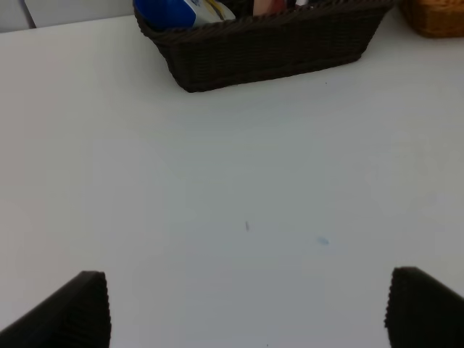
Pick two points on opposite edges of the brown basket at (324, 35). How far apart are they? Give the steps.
Actual span: about 24.8 cm
Opposite edges: (159, 51), (376, 28)
Span in pixels = sqrt((376 - 159)^2 + (51 - 28)^2) = 218 px
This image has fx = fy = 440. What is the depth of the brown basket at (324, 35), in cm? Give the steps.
Distance = focal length * actual span / span in pixels = 440 * 24.8 / 218 = 50.1 cm
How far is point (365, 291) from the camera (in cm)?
38.6
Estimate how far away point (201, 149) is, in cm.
47.9
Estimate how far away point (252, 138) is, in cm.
48.7
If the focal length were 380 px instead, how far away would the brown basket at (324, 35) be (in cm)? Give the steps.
Distance = focal length * actual span / span in pixels = 380 * 24.8 / 218 = 43.2 cm
